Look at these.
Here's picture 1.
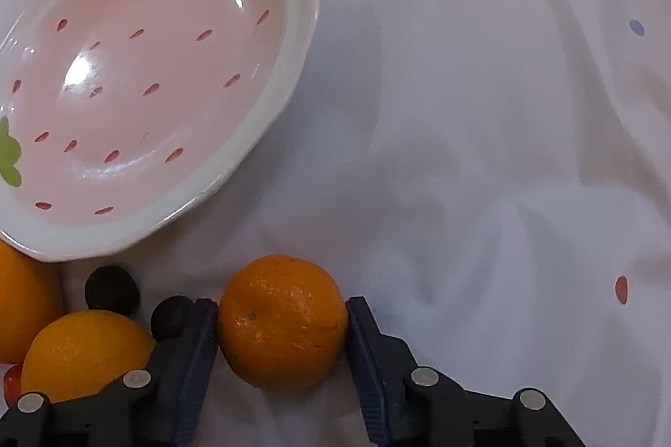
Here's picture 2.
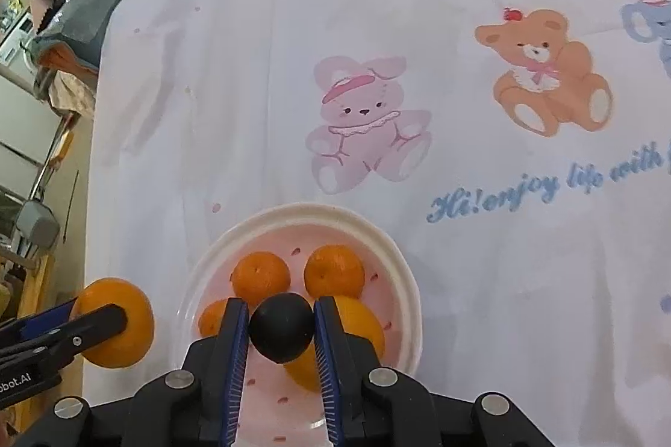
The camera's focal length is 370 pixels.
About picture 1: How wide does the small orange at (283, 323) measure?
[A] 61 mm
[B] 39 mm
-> [B]
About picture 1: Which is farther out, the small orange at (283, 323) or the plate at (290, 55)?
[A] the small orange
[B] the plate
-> [B]
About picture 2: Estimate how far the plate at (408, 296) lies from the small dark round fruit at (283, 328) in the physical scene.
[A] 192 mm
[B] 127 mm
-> [B]
